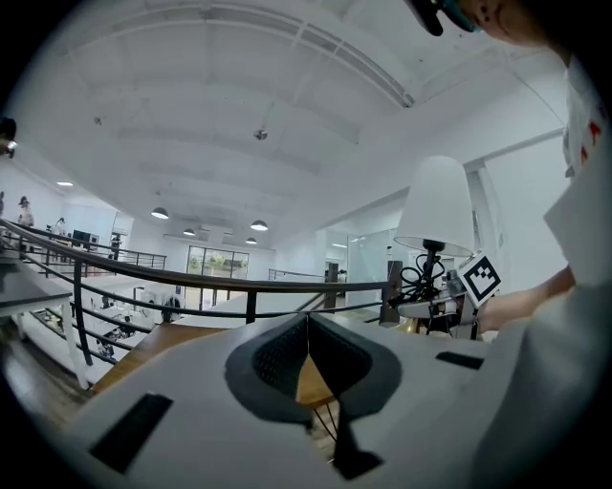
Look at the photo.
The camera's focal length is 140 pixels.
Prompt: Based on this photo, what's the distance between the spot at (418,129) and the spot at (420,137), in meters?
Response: 0.14 m

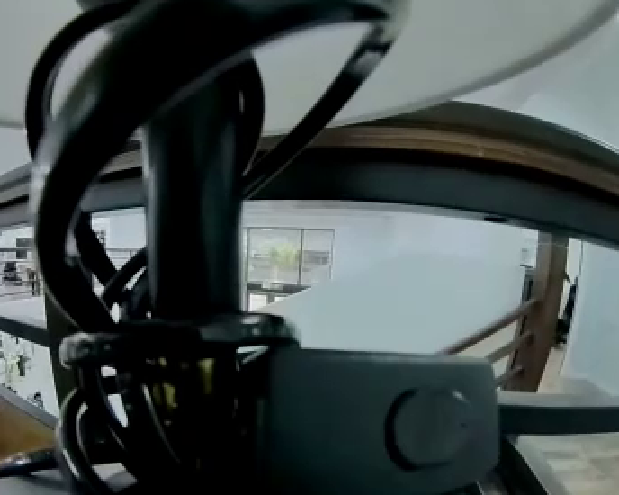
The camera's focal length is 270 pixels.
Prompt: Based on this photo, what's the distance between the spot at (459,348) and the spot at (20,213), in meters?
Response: 2.00 m

